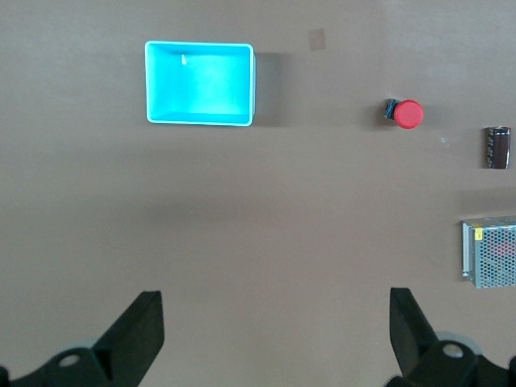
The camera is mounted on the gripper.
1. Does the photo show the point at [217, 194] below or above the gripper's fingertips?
above
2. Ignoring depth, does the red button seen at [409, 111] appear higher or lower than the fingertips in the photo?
higher
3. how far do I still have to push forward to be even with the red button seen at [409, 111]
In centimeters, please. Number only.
35
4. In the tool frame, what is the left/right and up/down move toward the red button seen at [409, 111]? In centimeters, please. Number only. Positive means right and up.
+15, +9
